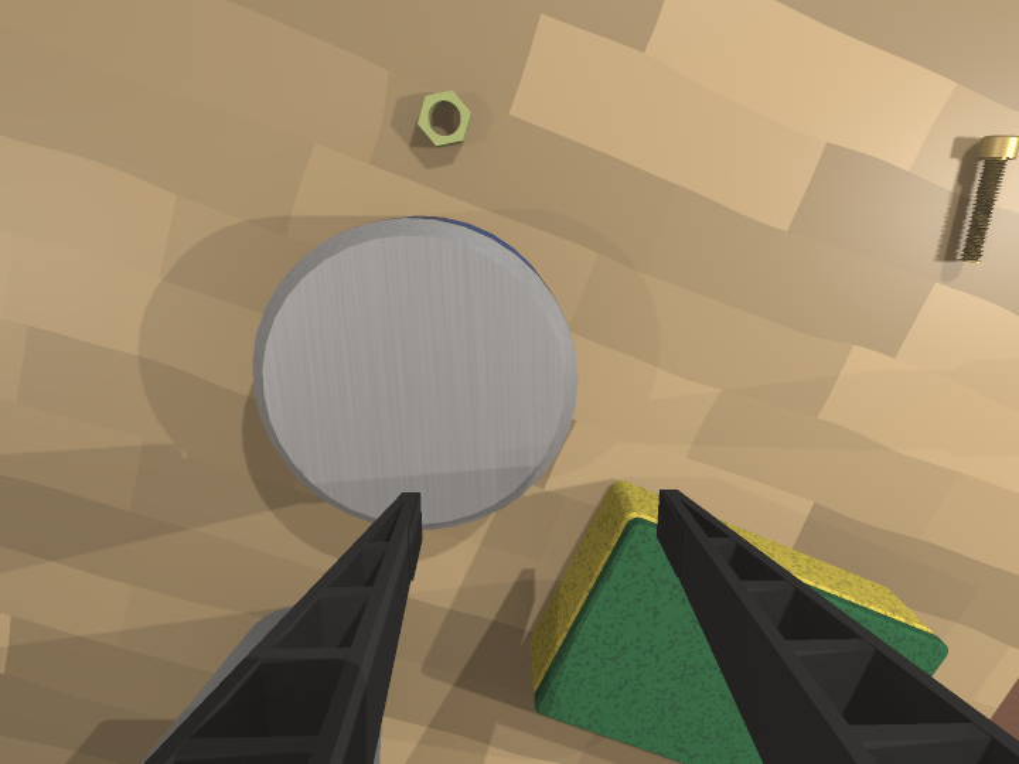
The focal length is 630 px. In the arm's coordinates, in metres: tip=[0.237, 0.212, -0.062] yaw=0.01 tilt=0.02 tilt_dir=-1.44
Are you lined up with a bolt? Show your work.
Bolt: pixel (988, 187)
Going straight down, the gripper lands at: (533, 472)
Offset right in the picture ≈ 0.131 m
Offset up in the picture ≈ 0.073 m
Picture right, in the arm's axes = (cos(yaw), sin(yaw)) = (cos(0.01), sin(0.01)) = (1.000, 0.010)
Picture up, in the arm's axes = (-sin(yaw), cos(yaw)) = (-0.010, 1.000)
Move = offset right * picture right + offset up * picture up = 0.131 * (1.000, 0.010) + 0.073 * (-0.010, 1.000) = (0.130, 0.074) m
Goal = tip + move = (0.237, 0.212) + (0.130, 0.074) = (0.367, 0.286) m
Distance to move = sqrt(0.130^2 + 0.074^2) = 0.150 m
Lined up (within 0.02 m)? 0.150 >= 0.02, so no
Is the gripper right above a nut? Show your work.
Nut: pixel (436, 102)
Going straight down, the gripper lands at: (533, 472)
Offset right in the picture ≈ -0.025 m
Offset up in the picture ≈ 0.095 m
Picture right, in the arm's axes = (cos(yaw), sin(yaw)) = (cos(0.01), sin(0.01)) = (1.000, 0.010)
Picture up, in the arm's axes = (-sin(yaw), cos(yaw)) = (-0.010, 1.000)
Move = offset right * picture right + offset up * picture up = -0.025 * (1.000, 0.010) + 0.095 * (-0.010, 1.000) = (-0.026, 0.095) m
Goal = tip + move = (0.237, 0.212) + (-0.026, 0.095) = (0.211, 0.307) m
Distance to move = sqrt((-0.026)^2 + 0.095^2) = 0.098 m
Lined up (within 0.02 m)? 0.098 >= 0.02, so no
